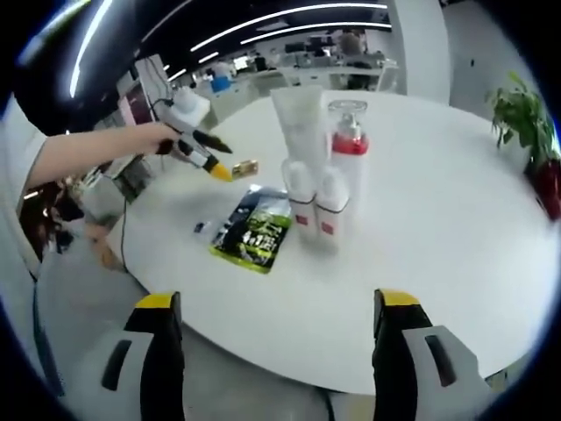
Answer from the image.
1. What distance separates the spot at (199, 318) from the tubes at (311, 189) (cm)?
Roughly 21.9 cm
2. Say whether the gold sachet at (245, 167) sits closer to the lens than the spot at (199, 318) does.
No
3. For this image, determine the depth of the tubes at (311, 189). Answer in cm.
Roughly 17.9 cm
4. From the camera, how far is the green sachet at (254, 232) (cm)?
Roughly 28.5 cm
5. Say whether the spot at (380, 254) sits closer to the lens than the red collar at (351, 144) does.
No
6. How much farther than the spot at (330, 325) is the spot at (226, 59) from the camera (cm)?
Roughly 336.4 cm
